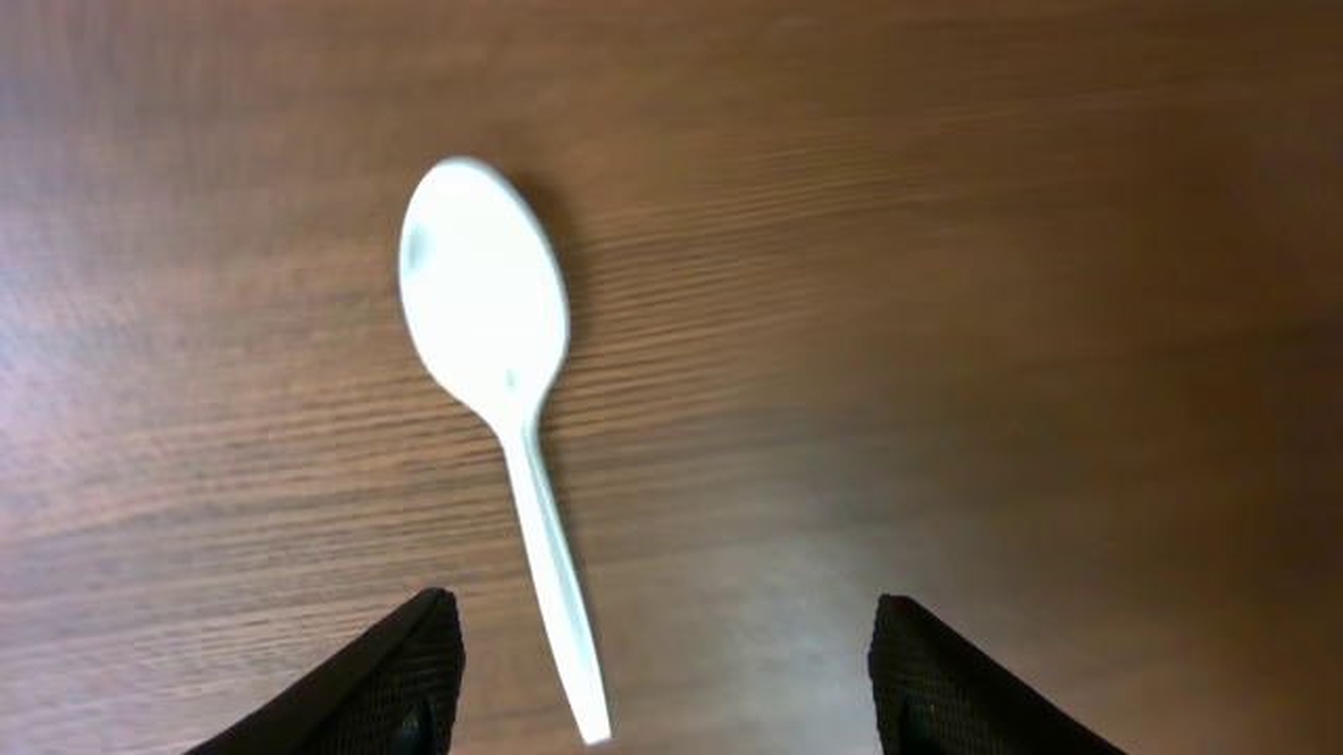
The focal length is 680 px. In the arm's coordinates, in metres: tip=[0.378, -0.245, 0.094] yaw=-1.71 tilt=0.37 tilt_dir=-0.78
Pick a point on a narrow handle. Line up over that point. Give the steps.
Narrow handle: pixel (538, 516)
Spot straight below the gripper: (586, 452)
Gap right in the image ≈ -0.014 m
Gap up in the image ≈ -0.016 m
Image right, in the arm's axes = (cos(yaw), sin(yaw)) = (cos(-1.71), sin(-1.71)) = (-0.139, -0.990)
Image up, in the arm's axes = (-sin(yaw), cos(yaw)) = (0.990, -0.139)
Move = gap right · image right + gap up · image up = -0.014 · (-0.139, -0.990) + (-0.016) · (0.990, -0.139) = (-0.014, 0.016) m
Goal = tip + move = (0.378, -0.245) + (-0.014, 0.016) = (0.364, -0.229) m
Distance to move = √((-0.014)² + 0.016²) = 0.021 m
Already lined up (within 0.02 m)? 0.021 ≥ 0.02, so no
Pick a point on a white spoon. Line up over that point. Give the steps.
White spoon: pixel (483, 286)
Spot straight below the gripper: (586, 452)
Gap right in the image ≈ -0.027 m
Gap up in the image ≈ 0.047 m
Image right, in the arm's axes = (cos(yaw), sin(yaw)) = (cos(-1.71), sin(-1.71)) = (-0.139, -0.990)
Image up, in the arm's axes = (-sin(yaw), cos(yaw)) = (0.990, -0.139)
Move = gap right · image right + gap up · image up = -0.027 · (-0.139, -0.990) + 0.047 · (0.990, -0.139) = (0.050, 0.020) m
Goal = tip + move = (0.378, -0.245) + (0.050, 0.020) = (0.428, -0.225) m
Distance to move = √(0.050² + 0.020²) = 0.054 m
Already lined up (within 0.02 m)? 0.054 ≥ 0.02, so no
